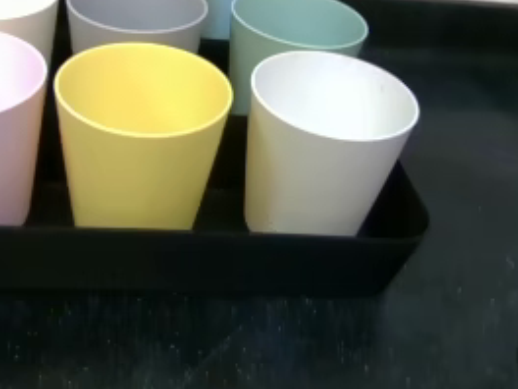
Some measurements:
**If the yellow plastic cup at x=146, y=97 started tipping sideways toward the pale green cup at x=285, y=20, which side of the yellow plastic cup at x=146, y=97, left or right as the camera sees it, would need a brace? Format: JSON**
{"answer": "right"}

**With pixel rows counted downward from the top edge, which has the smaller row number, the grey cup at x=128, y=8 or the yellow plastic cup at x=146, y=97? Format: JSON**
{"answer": "the grey cup"}

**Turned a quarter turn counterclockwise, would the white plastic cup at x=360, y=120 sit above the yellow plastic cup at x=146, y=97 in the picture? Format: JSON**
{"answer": "yes"}

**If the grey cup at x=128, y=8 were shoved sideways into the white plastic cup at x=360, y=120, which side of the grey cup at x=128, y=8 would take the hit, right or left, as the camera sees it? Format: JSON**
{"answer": "right"}

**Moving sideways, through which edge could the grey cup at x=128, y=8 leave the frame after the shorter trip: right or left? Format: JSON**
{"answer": "left"}

